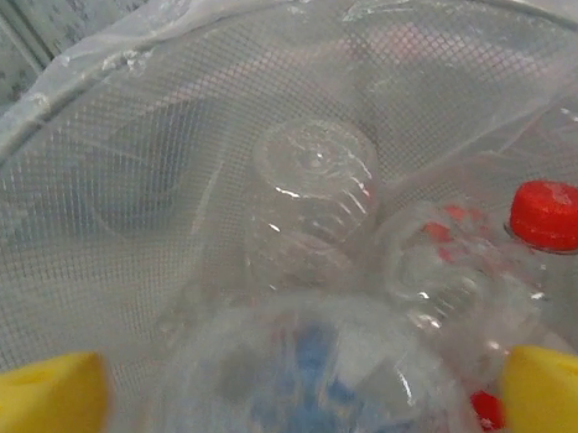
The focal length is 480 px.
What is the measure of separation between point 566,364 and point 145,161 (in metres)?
0.19

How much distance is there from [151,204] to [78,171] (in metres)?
0.04

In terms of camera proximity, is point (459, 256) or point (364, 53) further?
point (364, 53)

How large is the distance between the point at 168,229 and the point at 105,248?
0.04 m

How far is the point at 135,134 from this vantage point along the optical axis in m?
0.21

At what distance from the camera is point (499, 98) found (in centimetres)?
17.7

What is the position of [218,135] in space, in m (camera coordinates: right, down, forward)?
(-0.035, -0.040, 0.237)

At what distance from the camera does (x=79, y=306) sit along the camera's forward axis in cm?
21.5

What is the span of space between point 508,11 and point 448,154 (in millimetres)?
66

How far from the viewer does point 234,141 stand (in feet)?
0.80

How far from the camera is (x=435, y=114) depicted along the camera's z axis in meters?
0.20

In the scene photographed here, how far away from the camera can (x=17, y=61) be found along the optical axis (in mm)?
712

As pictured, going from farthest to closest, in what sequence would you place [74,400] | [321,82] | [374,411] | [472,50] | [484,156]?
[321,82] → [484,156] → [472,50] → [374,411] → [74,400]

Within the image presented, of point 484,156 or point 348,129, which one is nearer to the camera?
point 484,156

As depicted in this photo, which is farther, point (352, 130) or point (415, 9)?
point (352, 130)

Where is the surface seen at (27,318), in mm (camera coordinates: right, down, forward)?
(-100, 39, 188)

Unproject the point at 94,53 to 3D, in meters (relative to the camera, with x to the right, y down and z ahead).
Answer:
(-0.077, -0.064, 0.188)

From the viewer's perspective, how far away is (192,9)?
0.19 metres

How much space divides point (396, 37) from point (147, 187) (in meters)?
0.13

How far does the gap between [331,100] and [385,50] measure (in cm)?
3.8

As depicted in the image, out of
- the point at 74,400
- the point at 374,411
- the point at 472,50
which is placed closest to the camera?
the point at 74,400

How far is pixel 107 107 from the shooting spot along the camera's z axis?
0.20 m

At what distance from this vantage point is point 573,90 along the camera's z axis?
6.16 inches
